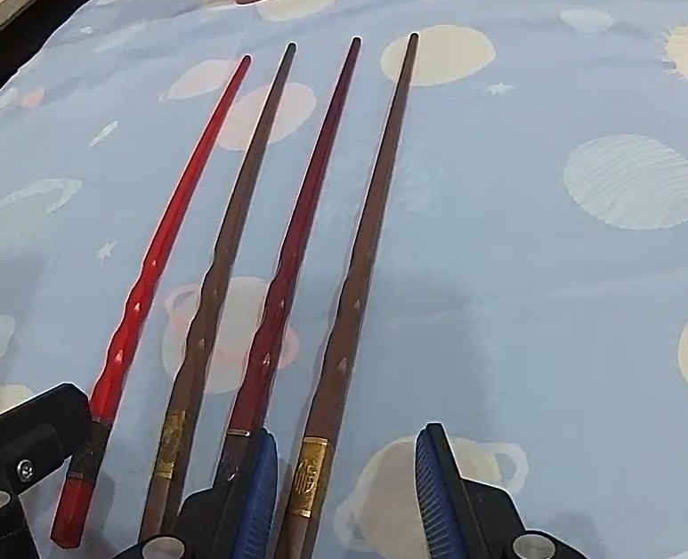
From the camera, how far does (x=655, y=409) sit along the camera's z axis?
0.117 m

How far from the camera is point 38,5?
16.71 inches

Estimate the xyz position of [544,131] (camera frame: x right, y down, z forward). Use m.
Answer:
(0.073, -0.055, 0.187)

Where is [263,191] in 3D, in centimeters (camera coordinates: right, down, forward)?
(-3.0, -3.2, 19.9)

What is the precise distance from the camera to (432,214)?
174mm

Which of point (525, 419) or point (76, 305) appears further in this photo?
point (76, 305)

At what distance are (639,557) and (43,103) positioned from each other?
39.1 centimetres

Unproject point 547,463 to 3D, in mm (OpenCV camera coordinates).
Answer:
(47, 42, 117)

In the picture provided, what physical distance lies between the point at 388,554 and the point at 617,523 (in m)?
0.053

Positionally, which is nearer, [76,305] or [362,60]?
[76,305]

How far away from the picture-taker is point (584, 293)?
0.469 feet

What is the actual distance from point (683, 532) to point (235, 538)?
0.097m

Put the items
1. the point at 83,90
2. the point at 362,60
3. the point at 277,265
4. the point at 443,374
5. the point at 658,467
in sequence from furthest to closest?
the point at 83,90 → the point at 362,60 → the point at 277,265 → the point at 443,374 → the point at 658,467

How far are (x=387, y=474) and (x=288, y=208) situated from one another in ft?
0.330

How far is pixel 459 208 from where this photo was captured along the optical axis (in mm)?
173

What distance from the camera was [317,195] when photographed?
191 millimetres

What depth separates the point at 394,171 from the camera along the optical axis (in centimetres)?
19.0

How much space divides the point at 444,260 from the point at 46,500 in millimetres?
141

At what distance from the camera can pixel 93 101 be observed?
0.295m

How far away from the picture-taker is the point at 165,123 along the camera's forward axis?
0.827ft

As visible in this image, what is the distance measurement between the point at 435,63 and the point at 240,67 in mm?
102

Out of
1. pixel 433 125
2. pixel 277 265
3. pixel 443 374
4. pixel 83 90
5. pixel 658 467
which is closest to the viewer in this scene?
pixel 658 467

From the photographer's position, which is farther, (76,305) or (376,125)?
(376,125)
